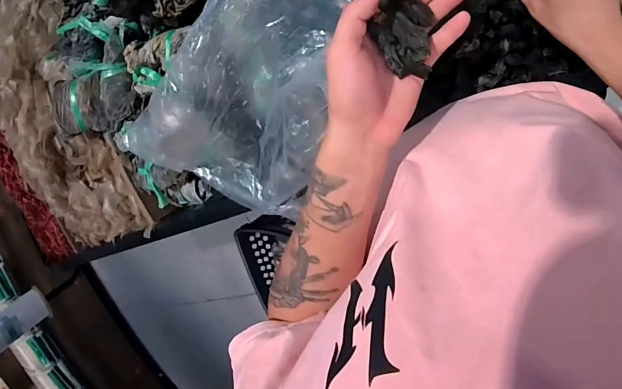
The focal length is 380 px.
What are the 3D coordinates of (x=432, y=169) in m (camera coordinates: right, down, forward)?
(0.097, -0.019, 0.295)

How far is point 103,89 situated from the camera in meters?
0.489

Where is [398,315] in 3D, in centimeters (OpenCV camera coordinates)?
(4.6, 6.9, 20.6)

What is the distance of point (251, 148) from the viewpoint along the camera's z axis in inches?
19.05

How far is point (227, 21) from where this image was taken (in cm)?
34.0

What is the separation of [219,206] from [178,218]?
0.120 meters

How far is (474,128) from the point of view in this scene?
0.990ft

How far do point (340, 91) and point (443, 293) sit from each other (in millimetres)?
149

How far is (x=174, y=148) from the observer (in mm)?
497

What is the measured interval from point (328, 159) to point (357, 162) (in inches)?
0.86

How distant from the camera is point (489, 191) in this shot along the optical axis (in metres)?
0.245

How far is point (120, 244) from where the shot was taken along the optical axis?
2.518ft

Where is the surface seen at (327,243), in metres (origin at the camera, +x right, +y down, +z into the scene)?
(0.013, 0.043, 0.337)

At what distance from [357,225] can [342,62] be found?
139mm

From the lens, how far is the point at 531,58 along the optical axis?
14.49 inches

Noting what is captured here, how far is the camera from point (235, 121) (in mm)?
468

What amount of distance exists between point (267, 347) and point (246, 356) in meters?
0.034
